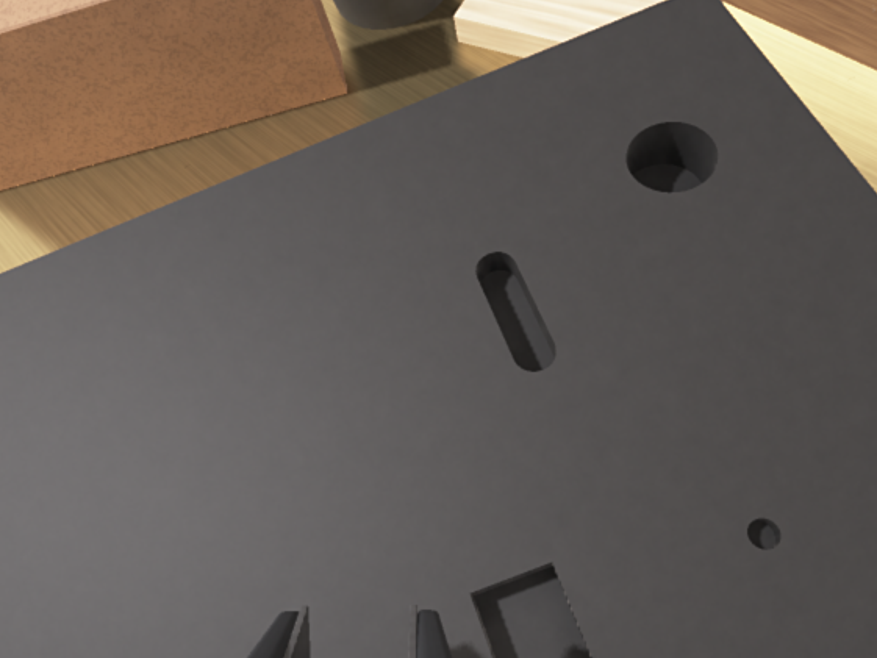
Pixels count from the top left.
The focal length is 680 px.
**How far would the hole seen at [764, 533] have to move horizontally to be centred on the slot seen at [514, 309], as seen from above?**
approx. 6.0 cm

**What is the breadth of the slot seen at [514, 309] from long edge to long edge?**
approx. 0.9 cm

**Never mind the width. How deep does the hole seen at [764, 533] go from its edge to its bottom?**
approx. 0.3 cm

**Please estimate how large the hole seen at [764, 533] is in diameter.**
approx. 0.5 cm

